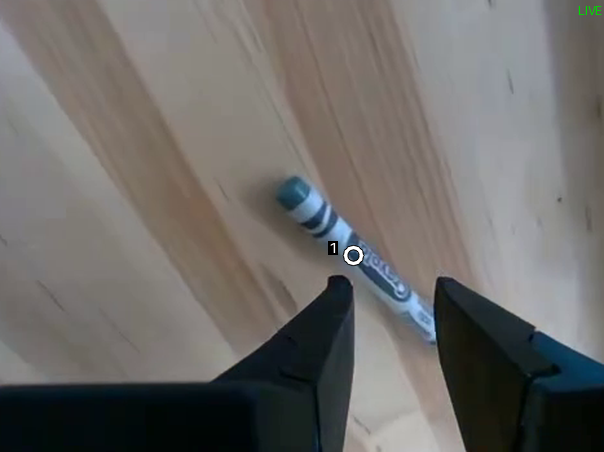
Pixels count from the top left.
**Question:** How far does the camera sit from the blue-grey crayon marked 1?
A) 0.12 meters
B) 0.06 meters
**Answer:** A) 0.12 meters

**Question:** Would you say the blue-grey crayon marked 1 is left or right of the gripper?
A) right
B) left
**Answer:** B) left

